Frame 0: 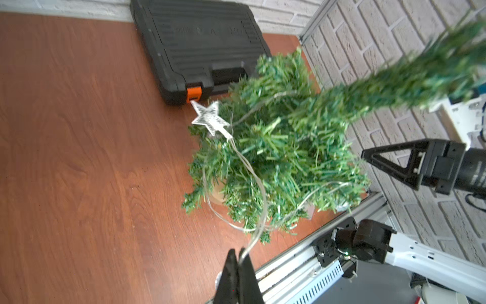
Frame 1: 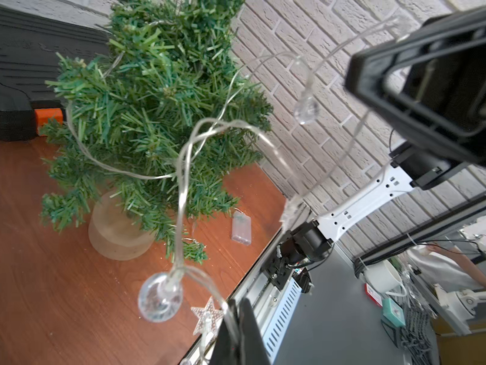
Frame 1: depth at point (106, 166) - 18.8 centimeters
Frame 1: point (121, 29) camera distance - 15.6 centimeters
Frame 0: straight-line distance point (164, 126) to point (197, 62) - 17.2 centimeters
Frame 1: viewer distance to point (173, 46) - 15.8 centimeters
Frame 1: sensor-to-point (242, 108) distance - 18.7 centimeters
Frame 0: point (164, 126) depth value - 43.0 centimeters
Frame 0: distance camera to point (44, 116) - 34.7 centimeters
